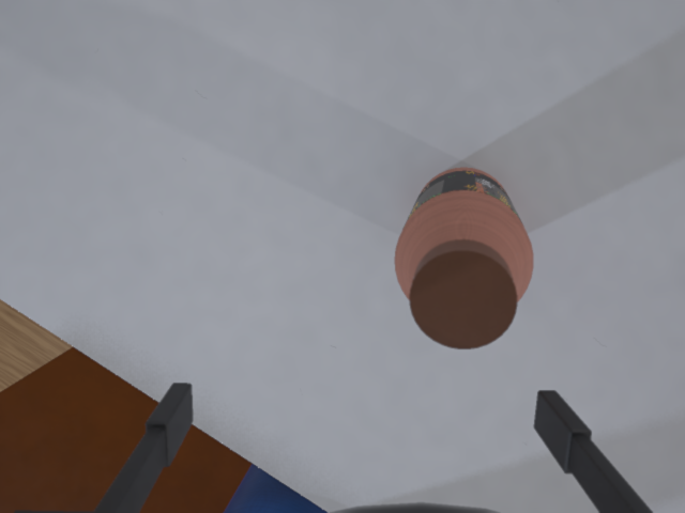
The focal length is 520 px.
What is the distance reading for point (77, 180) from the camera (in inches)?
12.15

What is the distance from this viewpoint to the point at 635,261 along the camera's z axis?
10.01 inches

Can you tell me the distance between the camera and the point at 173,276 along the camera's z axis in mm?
312

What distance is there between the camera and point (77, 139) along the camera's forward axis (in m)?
0.30

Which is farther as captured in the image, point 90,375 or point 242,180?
point 90,375

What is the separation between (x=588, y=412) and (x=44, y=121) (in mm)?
345

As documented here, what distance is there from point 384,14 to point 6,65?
0.712 feet

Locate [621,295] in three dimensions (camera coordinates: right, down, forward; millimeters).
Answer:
(139, 19, 260)

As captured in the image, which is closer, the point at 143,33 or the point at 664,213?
the point at 664,213

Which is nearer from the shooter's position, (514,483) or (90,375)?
(514,483)

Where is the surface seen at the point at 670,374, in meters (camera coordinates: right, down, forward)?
(0.166, 0.060, 0.265)

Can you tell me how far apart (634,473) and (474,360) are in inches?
4.16

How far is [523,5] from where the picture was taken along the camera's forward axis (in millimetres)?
235

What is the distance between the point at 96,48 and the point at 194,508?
55.3cm

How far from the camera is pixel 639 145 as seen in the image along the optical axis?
240 millimetres

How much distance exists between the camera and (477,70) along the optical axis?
24.6 cm

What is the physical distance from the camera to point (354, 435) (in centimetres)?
31.6
